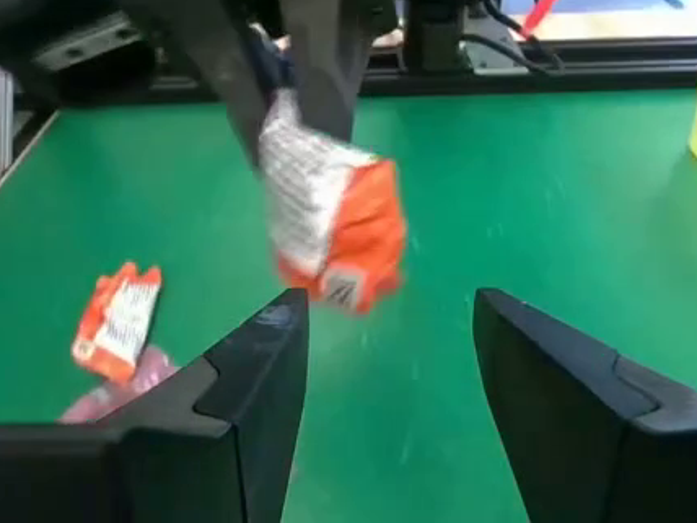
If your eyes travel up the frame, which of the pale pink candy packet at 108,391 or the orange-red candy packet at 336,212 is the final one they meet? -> The orange-red candy packet
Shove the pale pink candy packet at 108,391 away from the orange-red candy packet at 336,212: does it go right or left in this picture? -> Left
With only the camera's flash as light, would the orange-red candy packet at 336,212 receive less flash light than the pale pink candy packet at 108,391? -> No
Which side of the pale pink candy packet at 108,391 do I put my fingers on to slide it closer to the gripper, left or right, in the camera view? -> Left
